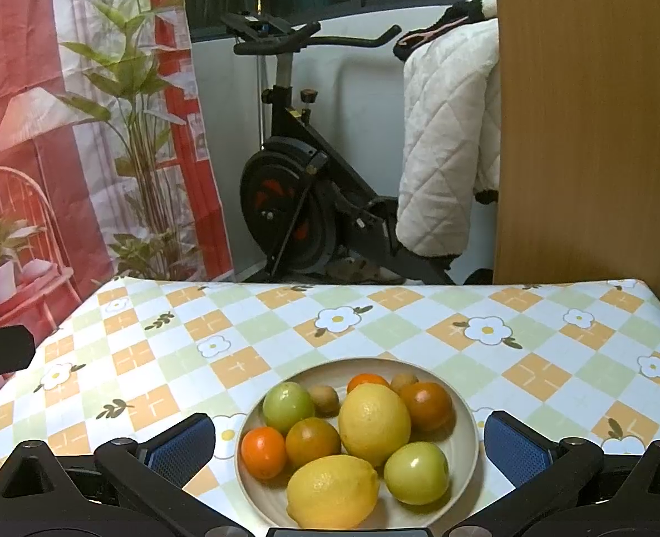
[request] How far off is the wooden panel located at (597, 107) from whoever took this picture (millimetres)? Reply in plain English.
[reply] The wooden panel located at (597, 107) has a depth from the camera of 453mm.
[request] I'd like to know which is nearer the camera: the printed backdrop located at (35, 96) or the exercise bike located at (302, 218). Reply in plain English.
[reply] Of the printed backdrop located at (35, 96) and the exercise bike located at (302, 218), the camera is closer to the printed backdrop.
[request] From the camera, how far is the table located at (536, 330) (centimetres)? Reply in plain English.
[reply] In this image, the depth of the table located at (536, 330) is roughly 42.8cm.
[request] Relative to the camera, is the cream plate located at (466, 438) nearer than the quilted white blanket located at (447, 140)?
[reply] Yep.
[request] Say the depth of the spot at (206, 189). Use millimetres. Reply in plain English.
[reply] The z-distance from the camera to the spot at (206, 189) is 1190mm.
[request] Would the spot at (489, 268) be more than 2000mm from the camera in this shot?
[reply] Nope.
